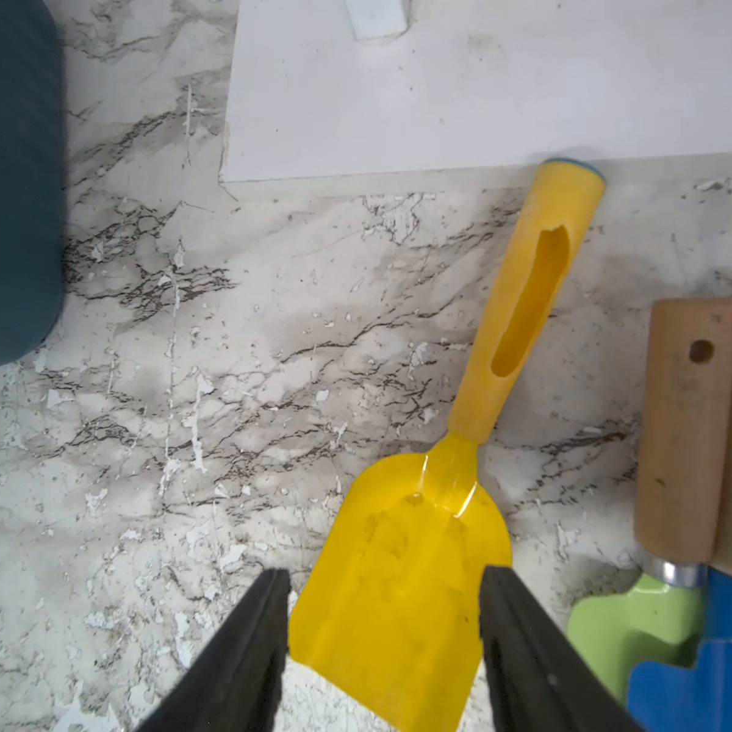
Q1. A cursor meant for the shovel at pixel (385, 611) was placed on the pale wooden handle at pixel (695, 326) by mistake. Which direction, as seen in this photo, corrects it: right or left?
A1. left

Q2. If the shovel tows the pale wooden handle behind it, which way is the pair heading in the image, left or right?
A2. left

